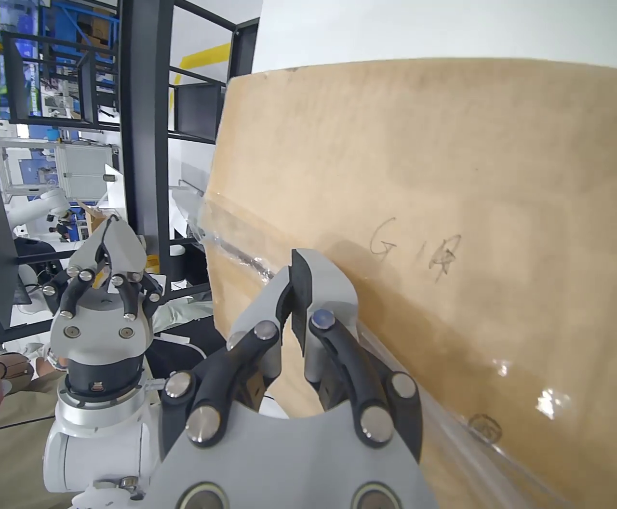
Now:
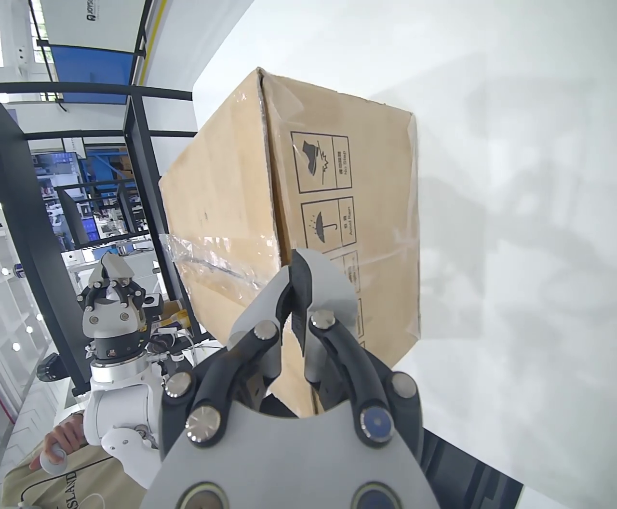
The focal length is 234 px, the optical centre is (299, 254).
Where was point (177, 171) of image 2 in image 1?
[361, 101]
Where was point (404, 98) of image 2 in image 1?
out of view
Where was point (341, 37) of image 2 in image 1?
out of view
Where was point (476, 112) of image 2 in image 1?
out of view
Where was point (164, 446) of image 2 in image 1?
on the gripper
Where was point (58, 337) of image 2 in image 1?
out of view
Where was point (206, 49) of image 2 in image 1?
out of view
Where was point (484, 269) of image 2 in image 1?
out of view
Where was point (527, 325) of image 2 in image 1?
out of view
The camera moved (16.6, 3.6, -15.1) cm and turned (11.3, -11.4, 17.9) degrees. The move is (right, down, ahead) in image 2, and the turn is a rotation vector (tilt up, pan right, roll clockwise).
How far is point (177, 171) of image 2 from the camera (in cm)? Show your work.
In image 1: (361, 101)
Lens distortion: too large to triangulate
Depth by eye ≈ 25.9 cm
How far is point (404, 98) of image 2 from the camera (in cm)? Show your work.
In image 1: out of view, so can't triangulate
Depth by eye ≈ 21.1 cm
